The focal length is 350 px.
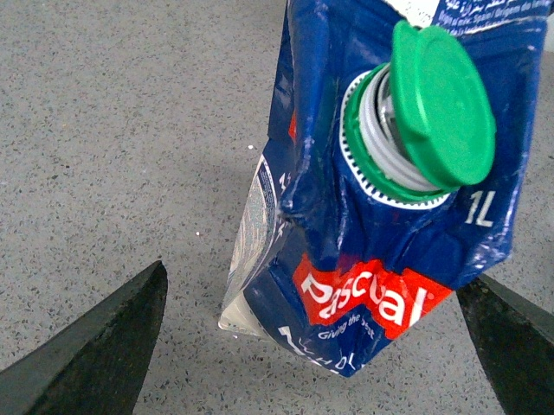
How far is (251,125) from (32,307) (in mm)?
212

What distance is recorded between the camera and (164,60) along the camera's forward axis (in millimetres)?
332

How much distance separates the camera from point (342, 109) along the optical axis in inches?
2.73

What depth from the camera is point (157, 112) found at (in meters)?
0.300

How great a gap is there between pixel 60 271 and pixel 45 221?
0.040 meters

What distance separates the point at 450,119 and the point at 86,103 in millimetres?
313

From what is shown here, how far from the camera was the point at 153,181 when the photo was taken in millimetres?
268

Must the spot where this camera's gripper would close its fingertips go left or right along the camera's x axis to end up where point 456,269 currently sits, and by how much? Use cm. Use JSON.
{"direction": "right", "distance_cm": 2.6}

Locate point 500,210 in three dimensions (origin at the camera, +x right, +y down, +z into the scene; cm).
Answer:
(4.4, -0.1, 6.8)

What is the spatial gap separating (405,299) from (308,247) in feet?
0.095

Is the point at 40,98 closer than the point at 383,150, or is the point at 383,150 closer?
the point at 383,150

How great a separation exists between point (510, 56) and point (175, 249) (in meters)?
0.219

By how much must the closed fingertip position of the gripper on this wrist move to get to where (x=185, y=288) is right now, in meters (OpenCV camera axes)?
(-0.072, 0.032, 0.131)

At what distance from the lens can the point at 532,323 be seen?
0.075m

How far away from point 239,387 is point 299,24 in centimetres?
20.4

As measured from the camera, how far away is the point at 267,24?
1.263ft

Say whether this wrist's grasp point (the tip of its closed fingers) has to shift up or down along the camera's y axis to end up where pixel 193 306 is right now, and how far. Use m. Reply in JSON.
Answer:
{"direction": "down", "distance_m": 0.043}

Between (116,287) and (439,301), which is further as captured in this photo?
(116,287)

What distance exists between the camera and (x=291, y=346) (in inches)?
4.24

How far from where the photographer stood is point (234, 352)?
21.9cm

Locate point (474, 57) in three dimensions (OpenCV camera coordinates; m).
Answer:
(0.043, -0.034, 0.075)

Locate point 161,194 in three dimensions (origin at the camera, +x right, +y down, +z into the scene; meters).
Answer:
(-0.088, -0.015, 0.264)

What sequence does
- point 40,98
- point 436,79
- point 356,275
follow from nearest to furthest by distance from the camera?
1. point 436,79
2. point 356,275
3. point 40,98

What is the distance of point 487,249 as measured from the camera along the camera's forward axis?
0.067 meters

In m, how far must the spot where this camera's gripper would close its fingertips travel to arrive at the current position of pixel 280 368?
0.143

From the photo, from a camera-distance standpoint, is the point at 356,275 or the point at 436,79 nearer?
the point at 436,79

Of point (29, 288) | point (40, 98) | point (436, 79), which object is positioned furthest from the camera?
point (40, 98)
